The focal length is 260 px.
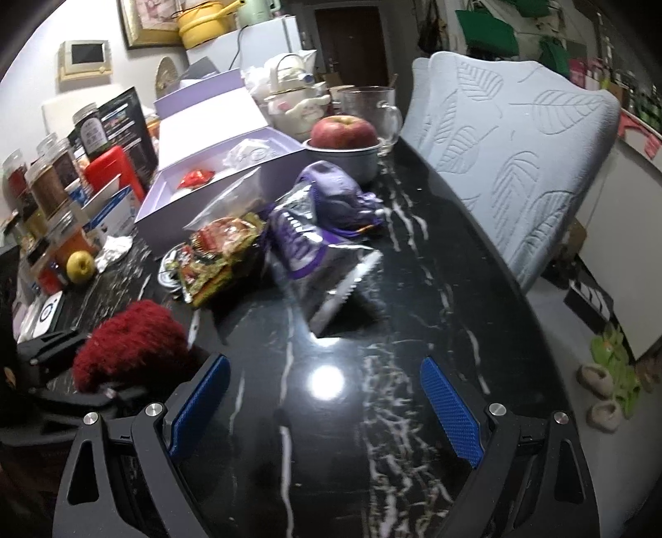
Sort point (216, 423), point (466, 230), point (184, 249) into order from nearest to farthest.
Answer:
point (216, 423), point (184, 249), point (466, 230)

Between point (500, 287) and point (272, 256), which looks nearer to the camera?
point (500, 287)

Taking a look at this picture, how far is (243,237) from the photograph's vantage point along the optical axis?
0.638 ft

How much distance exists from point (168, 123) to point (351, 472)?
681 millimetres

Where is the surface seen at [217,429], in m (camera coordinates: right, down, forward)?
(-0.068, 0.092, 0.130)

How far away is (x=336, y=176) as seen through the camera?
20.8 centimetres

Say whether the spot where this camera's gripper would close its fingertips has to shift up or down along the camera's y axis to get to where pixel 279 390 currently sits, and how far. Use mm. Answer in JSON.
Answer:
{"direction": "down", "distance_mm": 30}

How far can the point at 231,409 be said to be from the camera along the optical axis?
0.140 m

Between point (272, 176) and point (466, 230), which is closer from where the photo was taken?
point (466, 230)

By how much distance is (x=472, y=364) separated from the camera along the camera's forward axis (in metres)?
0.135

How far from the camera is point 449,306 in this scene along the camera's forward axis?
0.168m

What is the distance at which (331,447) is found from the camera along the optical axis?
11.8cm

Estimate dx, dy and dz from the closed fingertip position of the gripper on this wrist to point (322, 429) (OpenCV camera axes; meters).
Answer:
(-0.003, 0.046, -0.003)

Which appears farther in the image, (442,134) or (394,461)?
(442,134)

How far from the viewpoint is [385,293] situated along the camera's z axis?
0.604 feet

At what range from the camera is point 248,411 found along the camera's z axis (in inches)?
5.43

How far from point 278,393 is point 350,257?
9.6 cm

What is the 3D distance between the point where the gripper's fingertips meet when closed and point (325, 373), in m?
0.028

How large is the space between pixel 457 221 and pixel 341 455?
0.231 meters

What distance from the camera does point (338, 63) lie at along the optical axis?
2639 mm

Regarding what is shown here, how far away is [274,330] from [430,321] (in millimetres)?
110

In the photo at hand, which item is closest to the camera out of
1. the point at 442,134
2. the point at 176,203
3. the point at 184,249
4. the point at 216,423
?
the point at 216,423

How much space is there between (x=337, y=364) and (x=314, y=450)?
0.055 meters

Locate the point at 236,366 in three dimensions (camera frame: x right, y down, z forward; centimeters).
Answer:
(-6.1, 5.7, 16.1)

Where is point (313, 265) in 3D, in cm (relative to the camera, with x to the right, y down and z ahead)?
(-0.8, -1.1, 16.2)

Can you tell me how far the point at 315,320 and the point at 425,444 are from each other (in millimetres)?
106

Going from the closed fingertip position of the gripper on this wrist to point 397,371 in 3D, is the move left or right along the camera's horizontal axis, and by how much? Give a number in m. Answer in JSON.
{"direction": "right", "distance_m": 0.042}
